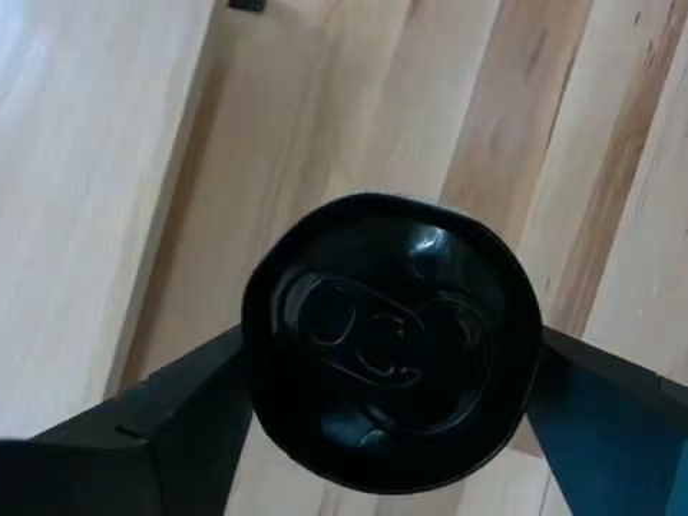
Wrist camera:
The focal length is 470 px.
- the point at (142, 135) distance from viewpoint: 20.2 cm
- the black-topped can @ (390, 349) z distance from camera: 8.4 cm
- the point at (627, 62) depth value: 22.6 cm
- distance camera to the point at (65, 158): 20.5 cm
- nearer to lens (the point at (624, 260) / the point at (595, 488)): the point at (595, 488)
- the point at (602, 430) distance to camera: 7.4 cm
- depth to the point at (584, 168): 22.8 cm
